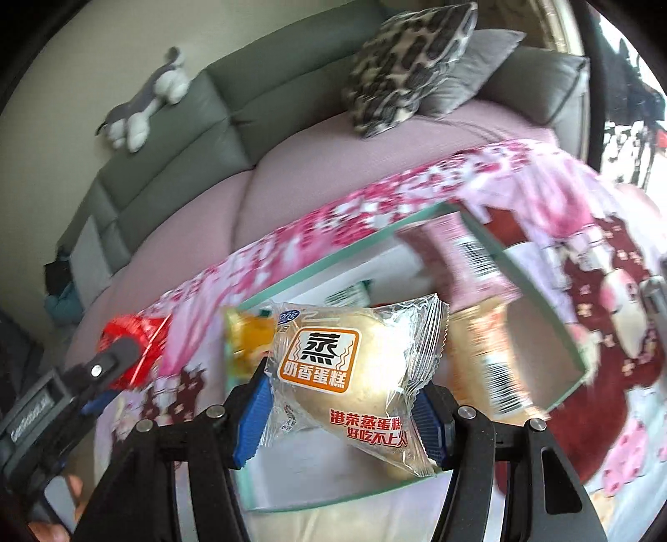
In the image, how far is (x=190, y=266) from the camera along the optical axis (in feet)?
1.686

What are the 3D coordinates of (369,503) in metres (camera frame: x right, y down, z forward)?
(0.024, 0.162, 0.149)

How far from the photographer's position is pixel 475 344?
0.137m

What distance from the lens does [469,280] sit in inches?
6.52

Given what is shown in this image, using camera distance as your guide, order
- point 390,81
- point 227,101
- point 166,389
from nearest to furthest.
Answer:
point 166,389, point 390,81, point 227,101

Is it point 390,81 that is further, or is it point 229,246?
point 229,246

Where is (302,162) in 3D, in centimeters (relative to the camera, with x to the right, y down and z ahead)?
(-8.2, -30.2, 53.1)

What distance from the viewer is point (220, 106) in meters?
0.744

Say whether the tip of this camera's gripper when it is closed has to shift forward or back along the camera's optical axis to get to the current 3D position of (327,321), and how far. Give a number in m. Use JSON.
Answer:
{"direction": "back", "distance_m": 0.020}

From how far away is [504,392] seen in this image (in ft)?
0.377

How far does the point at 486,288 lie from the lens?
0.162m

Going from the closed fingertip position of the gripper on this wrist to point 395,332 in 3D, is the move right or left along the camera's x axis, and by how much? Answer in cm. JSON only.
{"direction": "right", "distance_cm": 2.2}

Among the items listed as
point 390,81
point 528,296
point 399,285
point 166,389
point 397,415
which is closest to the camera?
point 397,415

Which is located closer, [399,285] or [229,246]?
[399,285]

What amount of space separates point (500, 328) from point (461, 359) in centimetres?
3.8

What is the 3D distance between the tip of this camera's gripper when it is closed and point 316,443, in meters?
0.114

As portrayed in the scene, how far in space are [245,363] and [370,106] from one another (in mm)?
524

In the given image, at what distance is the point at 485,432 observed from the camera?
0.060 metres

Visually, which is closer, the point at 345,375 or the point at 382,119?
the point at 345,375

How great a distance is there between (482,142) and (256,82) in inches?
32.92

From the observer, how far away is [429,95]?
1.299 ft

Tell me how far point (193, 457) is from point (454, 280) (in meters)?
0.179

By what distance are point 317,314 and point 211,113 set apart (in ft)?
3.541

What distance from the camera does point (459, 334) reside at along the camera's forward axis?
0.146 metres

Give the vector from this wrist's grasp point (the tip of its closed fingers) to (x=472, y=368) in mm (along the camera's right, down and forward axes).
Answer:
(77, 7, 1)

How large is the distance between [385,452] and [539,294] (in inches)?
6.76

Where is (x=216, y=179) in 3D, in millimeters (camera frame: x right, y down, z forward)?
(-464, -442, 834)
